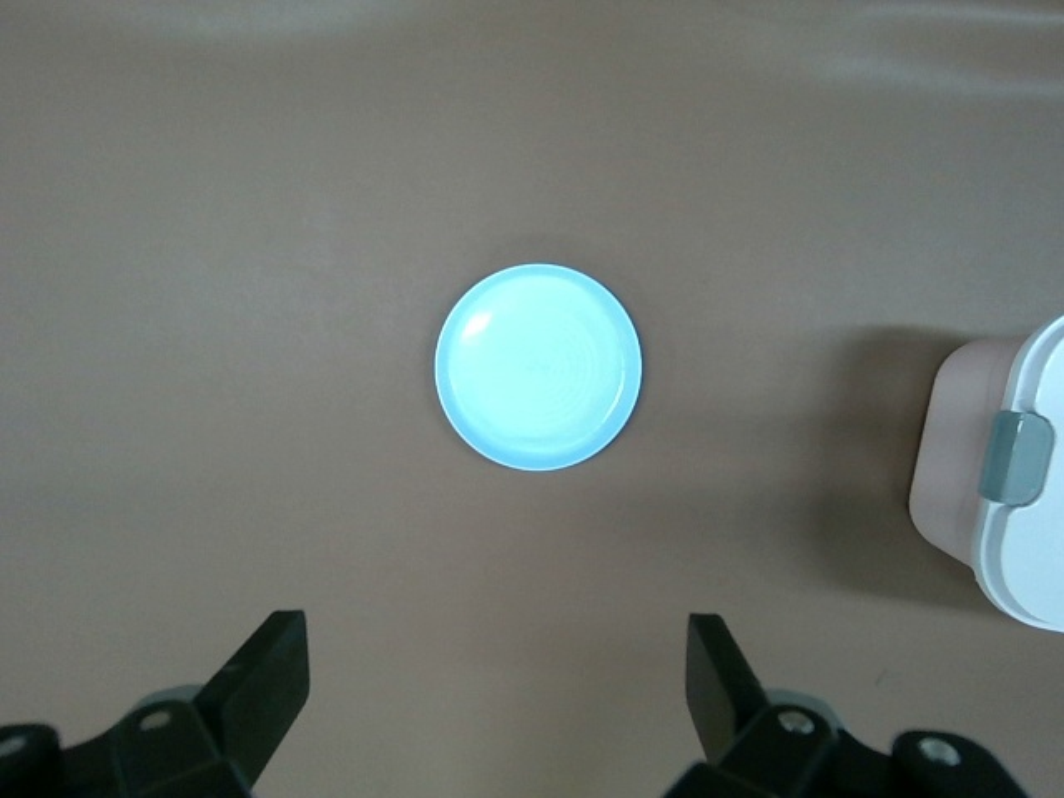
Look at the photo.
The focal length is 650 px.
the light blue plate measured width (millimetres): 184
